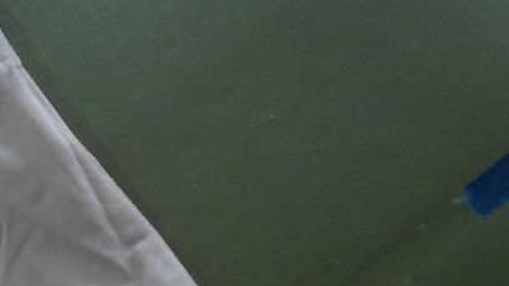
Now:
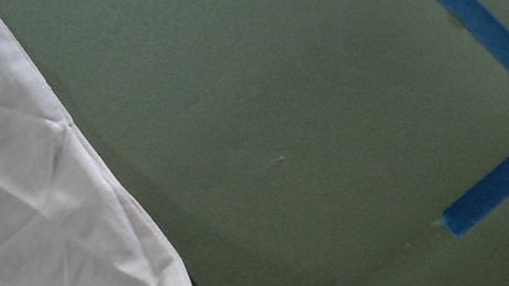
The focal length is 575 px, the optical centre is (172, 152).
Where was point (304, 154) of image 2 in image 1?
[299, 113]
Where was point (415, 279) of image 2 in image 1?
[430, 268]
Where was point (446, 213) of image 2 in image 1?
[469, 189]
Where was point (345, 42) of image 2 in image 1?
out of view
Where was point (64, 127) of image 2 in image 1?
[9, 68]
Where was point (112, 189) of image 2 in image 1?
[69, 145]
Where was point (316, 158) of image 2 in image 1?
[314, 118]
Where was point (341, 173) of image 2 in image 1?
[344, 137]
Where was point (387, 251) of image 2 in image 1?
[398, 233]
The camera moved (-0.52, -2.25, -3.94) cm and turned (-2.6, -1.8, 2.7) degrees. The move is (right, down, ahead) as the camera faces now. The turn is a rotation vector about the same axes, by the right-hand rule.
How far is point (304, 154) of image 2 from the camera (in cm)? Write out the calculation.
In image 1: (299, 113)
Lens distortion: small
With the camera's turn undone = (299, 113) rotated by (2.6, 1.8, -2.7) degrees = (316, 80)
Parallax in y = 80 - 154 = -74 px
Pixels from centre = 80 - 152 = -72 px
Depth = (focal length * move down - pixels from centre * move ahead) / parallax = (575 * (-2.25) - (-72) * (-3.94)) / (-74) = (-1293.75 - 283.68) / (-74) = -1577.43 / (-74) = 21.3 cm
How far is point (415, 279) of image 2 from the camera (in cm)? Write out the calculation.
In image 1: (430, 268)
Lens distortion: small
With the camera's turn undone = (430, 268) rotated by (2.6, 1.8, -2.7) degrees = (455, 230)
Parallax in y = 230 - 279 = -49 px
Pixels from centre = 230 - 152 = 78 px
Depth = (focal length * move down - pixels from centre * move ahead) / parallax = (575 * (-2.25) - 78 * (-3.94)) / (-49) = (-1293.75 - (-307.32)) / (-49) = -986.43 / (-49) = 20.1 cm
